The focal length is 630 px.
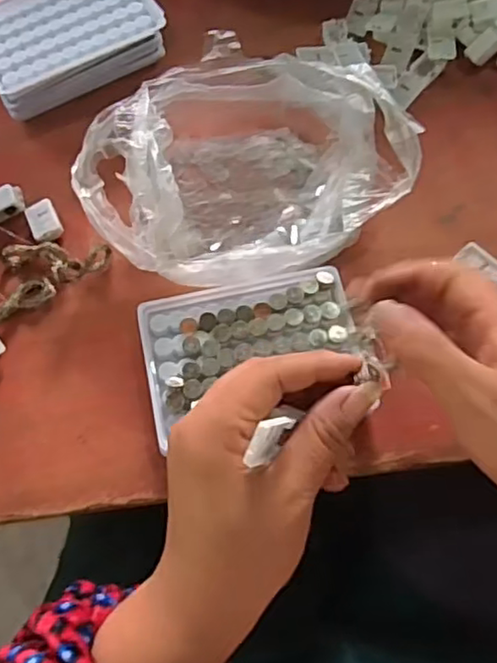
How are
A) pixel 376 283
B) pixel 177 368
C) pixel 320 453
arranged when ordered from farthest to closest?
pixel 177 368 → pixel 376 283 → pixel 320 453

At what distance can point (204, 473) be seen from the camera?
26.4cm

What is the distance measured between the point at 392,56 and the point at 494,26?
2.91 inches

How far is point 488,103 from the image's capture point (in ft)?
1.561

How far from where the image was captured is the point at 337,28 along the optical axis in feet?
1.600

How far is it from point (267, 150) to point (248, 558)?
29.5 cm

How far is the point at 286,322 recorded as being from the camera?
15.60 inches

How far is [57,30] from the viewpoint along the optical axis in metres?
0.439

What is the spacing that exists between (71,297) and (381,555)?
0.951ft

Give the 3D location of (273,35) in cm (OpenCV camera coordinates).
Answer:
(2.0, -23.9, 49.5)

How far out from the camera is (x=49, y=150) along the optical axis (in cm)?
46.0

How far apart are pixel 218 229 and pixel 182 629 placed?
0.828 ft

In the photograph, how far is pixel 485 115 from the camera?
0.472 m

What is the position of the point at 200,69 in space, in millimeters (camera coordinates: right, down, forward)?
(-33, -179, 417)

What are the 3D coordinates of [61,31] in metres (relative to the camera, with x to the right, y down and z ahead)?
(-0.138, -0.221, 0.438)

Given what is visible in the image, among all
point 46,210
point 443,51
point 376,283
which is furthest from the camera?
point 443,51

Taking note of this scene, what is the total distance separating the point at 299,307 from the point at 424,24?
0.256 metres

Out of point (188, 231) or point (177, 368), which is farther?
point (188, 231)

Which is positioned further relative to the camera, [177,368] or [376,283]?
[177,368]

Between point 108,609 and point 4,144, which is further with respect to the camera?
point 4,144

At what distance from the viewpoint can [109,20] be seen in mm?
439

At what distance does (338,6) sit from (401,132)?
0.533ft

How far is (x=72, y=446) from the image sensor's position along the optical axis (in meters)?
0.383
